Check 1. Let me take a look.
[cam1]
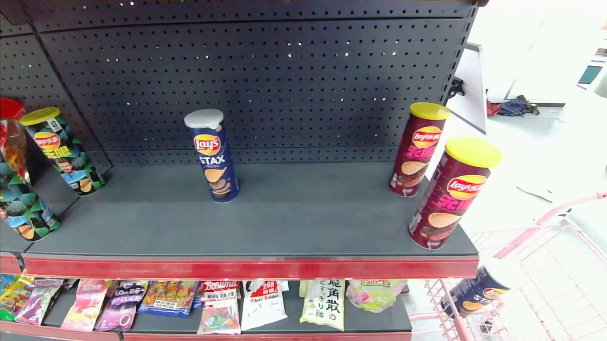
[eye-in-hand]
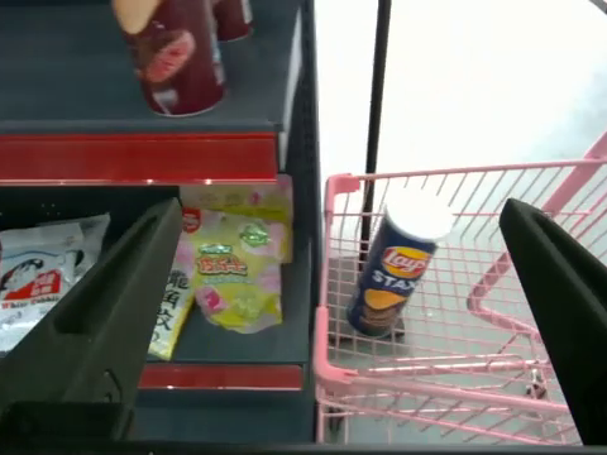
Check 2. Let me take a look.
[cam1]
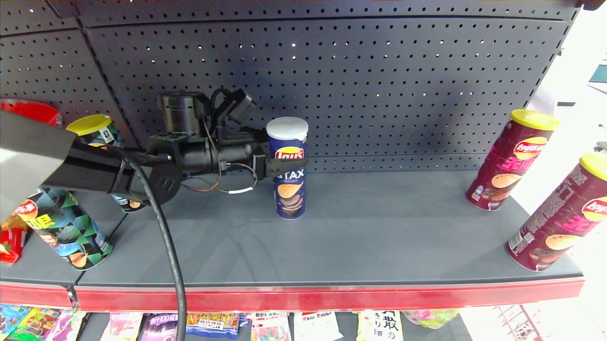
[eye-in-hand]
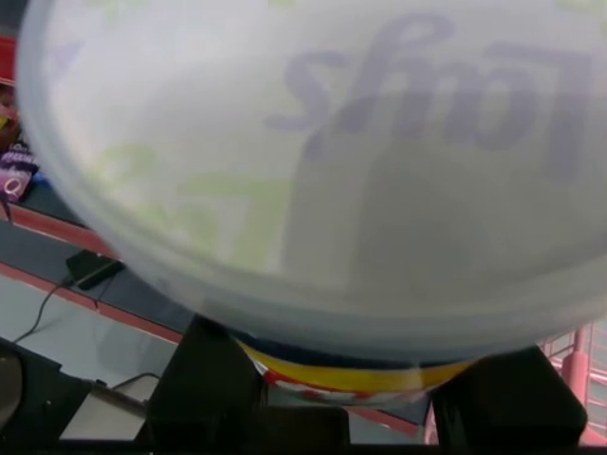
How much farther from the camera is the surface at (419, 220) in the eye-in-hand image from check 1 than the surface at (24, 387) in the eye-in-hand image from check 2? 8.2 cm.
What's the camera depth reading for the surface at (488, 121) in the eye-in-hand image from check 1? Roughly 201.9 cm.
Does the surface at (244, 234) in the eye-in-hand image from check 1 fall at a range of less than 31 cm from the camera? No.
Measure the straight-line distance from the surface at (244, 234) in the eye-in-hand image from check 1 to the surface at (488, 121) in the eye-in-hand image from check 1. Roughly 183.8 cm.
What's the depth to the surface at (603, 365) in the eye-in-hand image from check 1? Roughly 7.8 cm.
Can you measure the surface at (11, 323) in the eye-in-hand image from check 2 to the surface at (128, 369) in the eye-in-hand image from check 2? Roughly 40.0 cm.
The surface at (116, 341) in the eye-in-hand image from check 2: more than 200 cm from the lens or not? No.
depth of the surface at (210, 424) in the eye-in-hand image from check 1 Roughly 95.6 cm.
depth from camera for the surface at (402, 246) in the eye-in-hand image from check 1 Roughly 41.3 cm.
